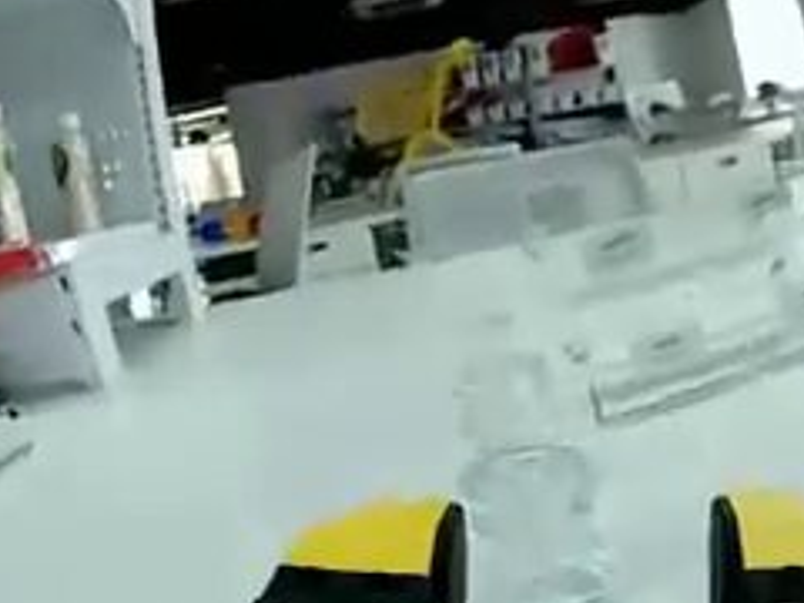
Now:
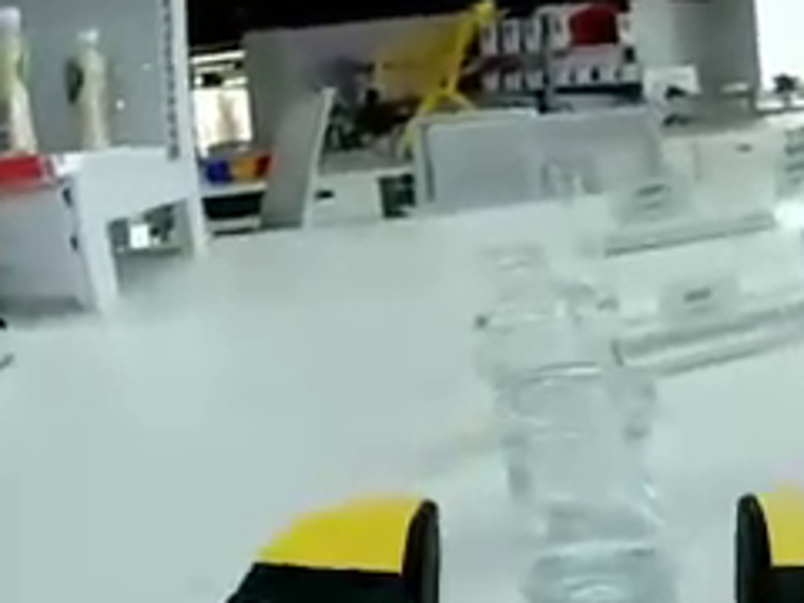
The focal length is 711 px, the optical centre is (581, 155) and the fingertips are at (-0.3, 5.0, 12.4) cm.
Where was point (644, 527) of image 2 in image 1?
[600, 585]
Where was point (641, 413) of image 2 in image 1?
[583, 491]
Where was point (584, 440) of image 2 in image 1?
[533, 518]
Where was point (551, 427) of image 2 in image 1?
[501, 510]
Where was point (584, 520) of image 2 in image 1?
[544, 584]
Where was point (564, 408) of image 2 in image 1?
[510, 494]
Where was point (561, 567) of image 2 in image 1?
out of view
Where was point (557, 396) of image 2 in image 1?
[503, 483]
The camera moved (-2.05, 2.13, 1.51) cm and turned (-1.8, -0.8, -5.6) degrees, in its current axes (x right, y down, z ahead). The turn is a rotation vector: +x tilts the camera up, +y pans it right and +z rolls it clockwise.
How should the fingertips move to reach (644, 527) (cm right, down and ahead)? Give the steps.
Match in image 1: (600, 585)
Lens distortion: too large to triangulate
Estimated depth ≈ 16.1 cm
Right of the camera ≈ 1.6 cm
Down from the camera ≈ 9.4 cm
From the fingertips = (right, down, depth) − fingertips = (1.6, 9.4, 16.1) − (-0.3, 5.0, 12.4) = (1.9, 4.4, 3.7) cm
Between the fingers? no
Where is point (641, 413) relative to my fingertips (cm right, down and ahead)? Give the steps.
Match in image 1: (583, 491)
Lens distortion: too large to triangulate
Estimated depth ≈ 16.4 cm
Right of the camera ≈ 1.4 cm
Down from the camera ≈ 6.3 cm
From the fingertips = (right, down, depth) − fingertips = (1.4, 6.3, 16.4) − (-0.3, 5.0, 12.4) = (1.7, 1.3, 4.0) cm
Between the fingers? no
